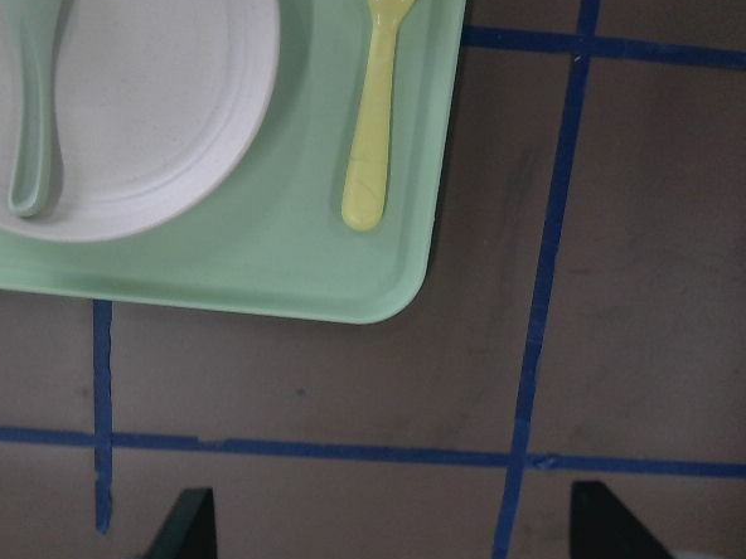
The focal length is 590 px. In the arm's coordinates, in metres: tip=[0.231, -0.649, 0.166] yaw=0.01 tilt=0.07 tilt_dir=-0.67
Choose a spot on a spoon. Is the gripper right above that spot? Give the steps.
Spoon: at (377, 116)
Spot straight below the gripper: (352, 346)
Offset right in the image ≈ 0.013 m
Offset up in the image ≈ 0.124 m
Image right, in the arm's axes = (cos(yaw), sin(yaw)) = (cos(0.01), sin(0.01)) = (1.000, 0.010)
Image up, in the arm's axes = (-sin(yaw), cos(yaw)) = (-0.010, 1.000)
Move = offset right × image right + offset up × image up = 0.013 × (1.000, 0.010) + 0.124 × (-0.010, 1.000) = (0.012, 0.124) m
Goal = tip + move = (0.231, -0.649) + (0.012, 0.124) = (0.243, -0.525) m
Length of the move = √(0.012² + 0.124²) = 0.125 m
Lined up (within 0.02 m)? 0.125 ≥ 0.02, so no
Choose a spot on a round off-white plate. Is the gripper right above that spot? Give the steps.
Round off-white plate: at (168, 68)
Spot straight below the gripper: (352, 346)
Offset right in the image ≈ -0.091 m
Offset up in the image ≈ 0.149 m
Image right, in the arm's axes = (cos(yaw), sin(yaw)) = (cos(0.01), sin(0.01)) = (1.000, 0.010)
Image up, in the arm's axes = (-sin(yaw), cos(yaw)) = (-0.010, 1.000)
Move = offset right × image right + offset up × image up = -0.091 × (1.000, 0.010) + 0.149 × (-0.010, 1.000) = (-0.092, 0.148) m
Goal = tip + move = (0.231, -0.649) + (-0.092, 0.148) = (0.139, -0.501) m
Length of the move = √((-0.092)² + 0.148²) = 0.174 m
Lined up (within 0.02 m)? 0.174 ≥ 0.02, so no
